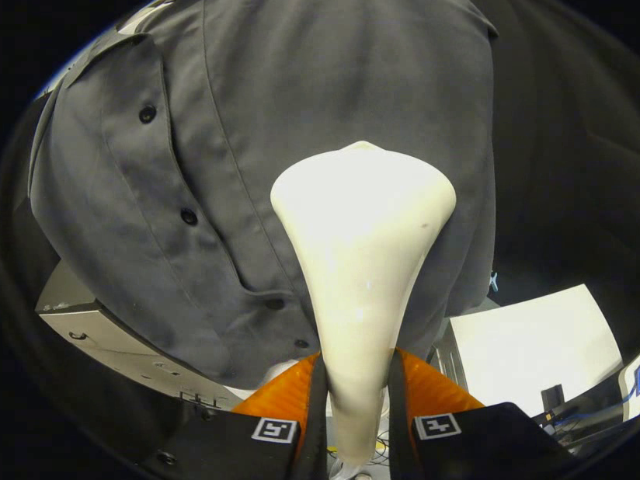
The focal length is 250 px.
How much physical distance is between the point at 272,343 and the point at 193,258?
136 millimetres

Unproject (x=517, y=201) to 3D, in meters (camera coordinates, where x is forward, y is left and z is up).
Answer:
(0.775, -0.769, 0.190)

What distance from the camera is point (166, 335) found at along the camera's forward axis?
0.875 feet

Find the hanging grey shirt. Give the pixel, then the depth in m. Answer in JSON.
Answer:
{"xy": [319, 78], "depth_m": 0.125}

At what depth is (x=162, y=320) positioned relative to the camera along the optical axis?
25.9 cm

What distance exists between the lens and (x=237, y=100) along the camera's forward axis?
0.434 feet

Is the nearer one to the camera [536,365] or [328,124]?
[328,124]

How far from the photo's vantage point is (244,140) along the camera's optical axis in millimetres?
150

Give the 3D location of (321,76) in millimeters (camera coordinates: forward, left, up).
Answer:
(124, 3, 114)

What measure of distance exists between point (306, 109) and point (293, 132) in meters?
0.019

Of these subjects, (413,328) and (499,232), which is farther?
(499,232)

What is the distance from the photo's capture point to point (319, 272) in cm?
12.8

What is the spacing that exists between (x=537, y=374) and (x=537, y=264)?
677mm

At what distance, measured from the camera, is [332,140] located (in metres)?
0.153

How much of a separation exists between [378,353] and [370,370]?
0.037ft

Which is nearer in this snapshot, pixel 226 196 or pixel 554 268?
pixel 226 196

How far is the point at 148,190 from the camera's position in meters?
0.164

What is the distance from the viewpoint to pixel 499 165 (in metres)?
0.751

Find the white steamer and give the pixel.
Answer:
(362,226)
